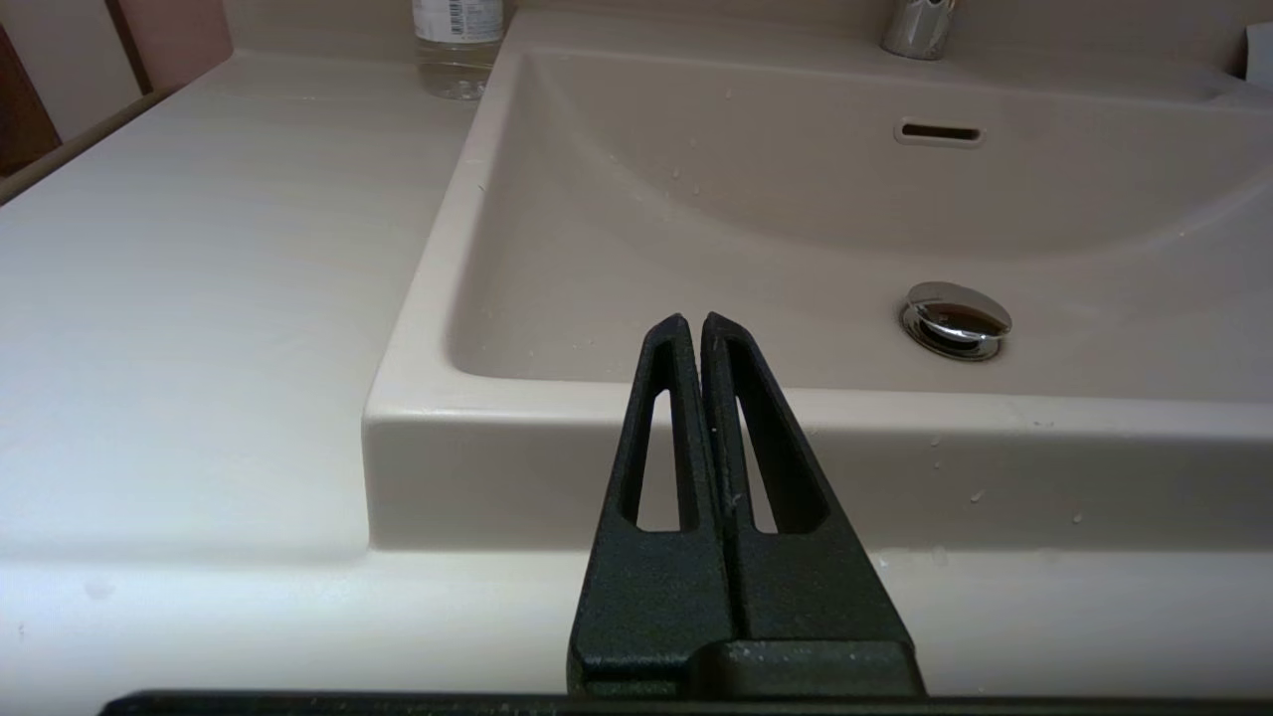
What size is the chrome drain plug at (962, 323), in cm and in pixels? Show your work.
Real size ≈ 6.4 cm
Edges: (906, 304), (1002, 338)
Apparent size = sqrt((1002 - 906)^2 + (338 - 304)^2) = 102 px
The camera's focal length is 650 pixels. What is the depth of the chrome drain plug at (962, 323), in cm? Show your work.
Distance from the camera = focal length * real size / apparent size = 650 * 6.4 / 102 = 40.8 cm
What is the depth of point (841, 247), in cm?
50.3
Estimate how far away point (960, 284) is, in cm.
48.8
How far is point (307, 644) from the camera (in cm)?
18.1
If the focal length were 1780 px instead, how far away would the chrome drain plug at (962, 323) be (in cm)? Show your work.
Distance from the camera = focal length * real size / apparent size = 1780 * 6.4 / 102 = 111.7 cm
